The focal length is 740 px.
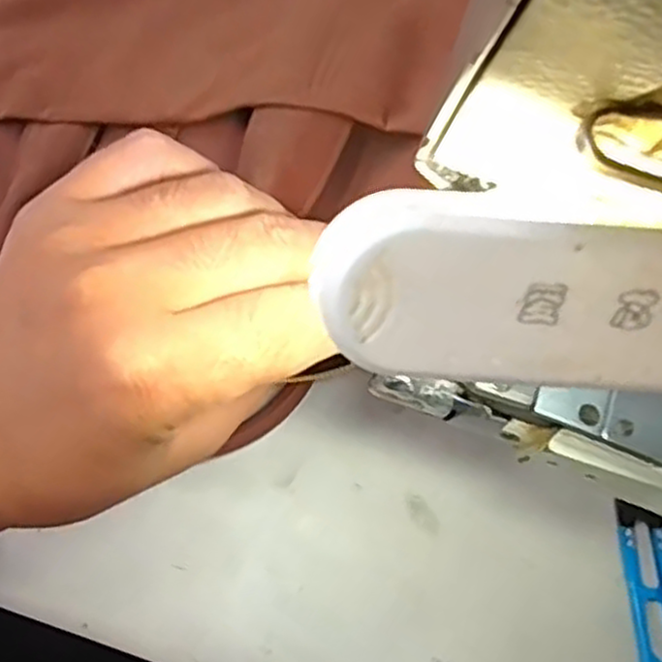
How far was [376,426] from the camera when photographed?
1.192 ft

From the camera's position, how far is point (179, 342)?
16.9 centimetres

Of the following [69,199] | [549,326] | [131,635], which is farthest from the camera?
[131,635]

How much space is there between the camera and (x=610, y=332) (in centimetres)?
10.9

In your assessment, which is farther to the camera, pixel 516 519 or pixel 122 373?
pixel 516 519

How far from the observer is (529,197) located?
0.368ft

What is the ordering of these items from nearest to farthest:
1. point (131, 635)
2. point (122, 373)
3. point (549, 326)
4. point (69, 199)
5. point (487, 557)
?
1. point (549, 326)
2. point (122, 373)
3. point (69, 199)
4. point (131, 635)
5. point (487, 557)

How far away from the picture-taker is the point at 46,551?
31.6cm

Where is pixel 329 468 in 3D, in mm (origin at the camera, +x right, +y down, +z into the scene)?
(-2, 66, 352)

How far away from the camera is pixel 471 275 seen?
10.3cm

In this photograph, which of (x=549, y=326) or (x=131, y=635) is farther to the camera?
(x=131, y=635)

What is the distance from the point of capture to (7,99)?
12.20 inches

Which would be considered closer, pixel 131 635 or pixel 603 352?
pixel 603 352

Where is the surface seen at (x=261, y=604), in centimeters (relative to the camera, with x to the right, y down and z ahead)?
(-3.1, 12.3, 32.3)

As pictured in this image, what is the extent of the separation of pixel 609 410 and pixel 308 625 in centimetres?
16.6

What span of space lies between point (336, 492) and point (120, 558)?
105 millimetres

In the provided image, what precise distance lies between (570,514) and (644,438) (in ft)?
0.454

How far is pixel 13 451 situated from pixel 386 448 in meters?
0.211

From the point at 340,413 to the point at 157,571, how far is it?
11.5cm

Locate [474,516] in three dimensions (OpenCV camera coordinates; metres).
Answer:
(0.066, 0.087, 0.353)

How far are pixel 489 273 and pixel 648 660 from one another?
0.306 meters

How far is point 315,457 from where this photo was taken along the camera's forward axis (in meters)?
0.353

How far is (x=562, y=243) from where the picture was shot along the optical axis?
0.336 ft
